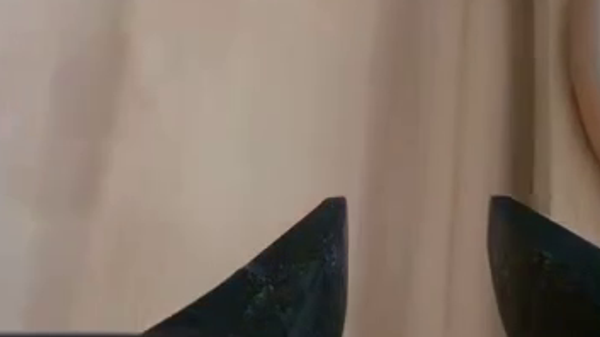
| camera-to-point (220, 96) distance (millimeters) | 238 |
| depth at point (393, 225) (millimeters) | 255 |
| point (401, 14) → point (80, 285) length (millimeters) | 185 |
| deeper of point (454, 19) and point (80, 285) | point (454, 19) |
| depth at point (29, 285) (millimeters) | 211 |
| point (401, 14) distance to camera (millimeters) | 269 |
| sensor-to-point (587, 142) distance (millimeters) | 238 |
